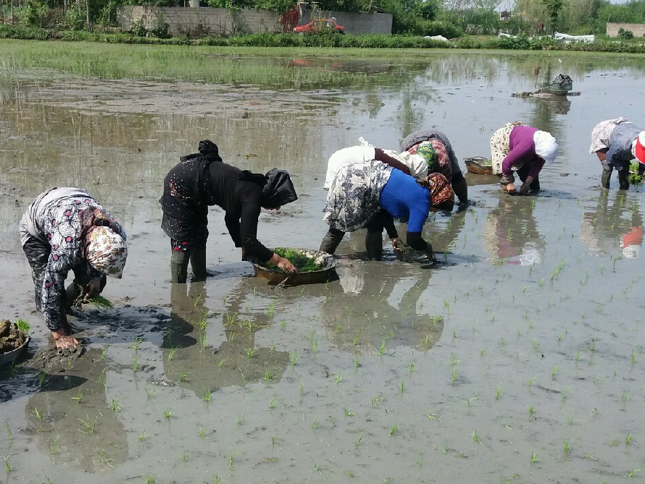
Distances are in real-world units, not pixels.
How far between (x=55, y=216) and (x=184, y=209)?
1576mm

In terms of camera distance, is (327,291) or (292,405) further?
(327,291)

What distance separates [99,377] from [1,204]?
4324 millimetres

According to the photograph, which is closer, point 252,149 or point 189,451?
point 189,451

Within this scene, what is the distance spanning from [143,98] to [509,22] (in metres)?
49.5

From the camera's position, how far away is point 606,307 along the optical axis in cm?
689

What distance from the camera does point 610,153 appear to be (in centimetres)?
1131

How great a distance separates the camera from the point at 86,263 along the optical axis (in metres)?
5.38

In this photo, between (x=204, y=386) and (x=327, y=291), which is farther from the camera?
(x=327, y=291)

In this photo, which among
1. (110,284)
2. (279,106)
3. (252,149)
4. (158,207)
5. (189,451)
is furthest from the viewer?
(279,106)

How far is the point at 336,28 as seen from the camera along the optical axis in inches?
1708

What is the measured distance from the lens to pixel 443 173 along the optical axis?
9.55 m

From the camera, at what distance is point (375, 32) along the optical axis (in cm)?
4830

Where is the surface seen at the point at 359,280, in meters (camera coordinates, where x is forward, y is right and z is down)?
(7.44, 0.32, 0.35)

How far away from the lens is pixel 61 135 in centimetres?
1305

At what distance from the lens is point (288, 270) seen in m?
6.78

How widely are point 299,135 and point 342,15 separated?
34.6 metres

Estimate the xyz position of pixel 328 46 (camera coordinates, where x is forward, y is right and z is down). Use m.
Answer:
(41.34, 0.28, -9.59)

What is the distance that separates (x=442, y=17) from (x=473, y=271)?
5790cm

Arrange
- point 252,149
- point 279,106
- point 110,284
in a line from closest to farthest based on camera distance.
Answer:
1. point 110,284
2. point 252,149
3. point 279,106

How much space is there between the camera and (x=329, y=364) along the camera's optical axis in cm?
561

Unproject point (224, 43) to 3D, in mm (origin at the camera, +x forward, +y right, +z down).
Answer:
(38916, -4591, -9248)

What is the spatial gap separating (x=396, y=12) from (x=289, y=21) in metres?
9.14
